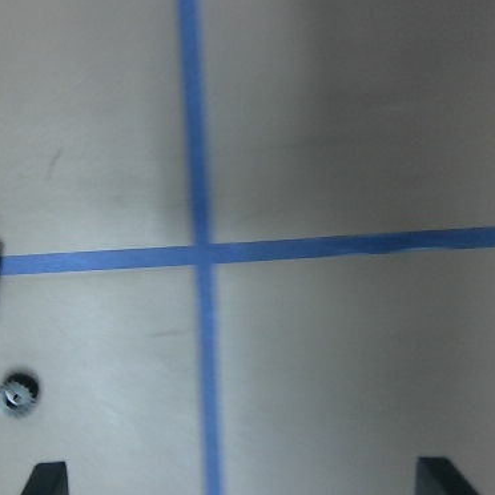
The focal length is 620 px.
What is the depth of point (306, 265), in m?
0.34
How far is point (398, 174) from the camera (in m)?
0.33
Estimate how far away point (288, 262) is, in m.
0.34
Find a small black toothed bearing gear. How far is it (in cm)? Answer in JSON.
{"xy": [17, 393], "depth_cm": 35.1}
